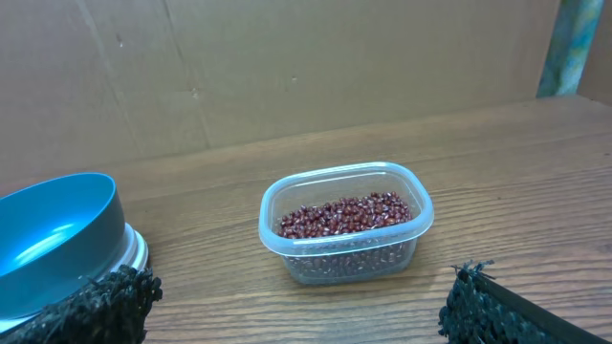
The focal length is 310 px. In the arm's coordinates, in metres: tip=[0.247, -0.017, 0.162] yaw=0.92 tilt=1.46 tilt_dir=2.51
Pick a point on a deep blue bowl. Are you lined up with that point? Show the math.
Deep blue bowl: at (62, 223)
Where the gripper would land if it went straight down: below the picture
Error right in the picture ≈ -0.313 m
Error up in the picture ≈ 0.219 m
Picture right, in the arm's axes = (cos(yaw), sin(yaw)) = (cos(0.92), sin(0.92)) = (0.606, 0.796)
Picture up, in the arm's axes = (-sin(yaw), cos(yaw)) = (-0.796, 0.606)
Move = error right × picture right + error up × picture up = -0.313 × (0.606, 0.796) + 0.219 × (-0.796, 0.606) = (-0.364, -0.116) m
Goal = tip + move = (0.247, -0.017) + (-0.364, -0.116) = (-0.117, -0.133) m
Distance to move = √((-0.364)² + (-0.116)²) = 0.382 m
Lined up (within 0.02 m)? 0.382 ≥ 0.02, so no
